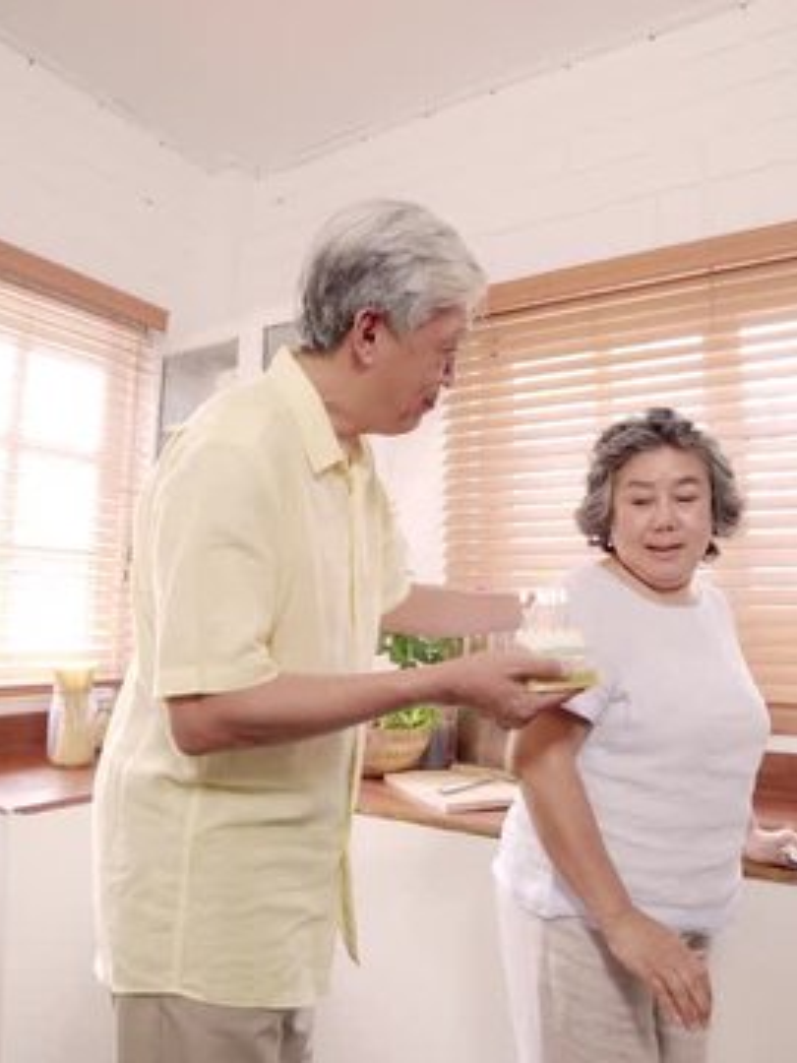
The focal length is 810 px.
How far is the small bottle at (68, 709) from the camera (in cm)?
223.6
